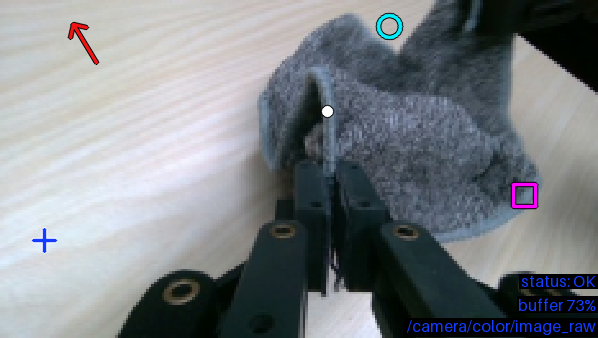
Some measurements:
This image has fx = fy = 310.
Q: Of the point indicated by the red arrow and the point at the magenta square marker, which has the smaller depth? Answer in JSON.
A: {"value": "point at the magenta square marker"}
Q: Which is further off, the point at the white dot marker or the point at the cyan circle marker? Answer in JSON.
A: {"value": "point at the cyan circle marker"}
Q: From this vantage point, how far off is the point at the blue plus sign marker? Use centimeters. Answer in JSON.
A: {"value_cm": 12.5}
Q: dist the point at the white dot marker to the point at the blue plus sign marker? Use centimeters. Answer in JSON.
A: {"value_cm": 12.6}
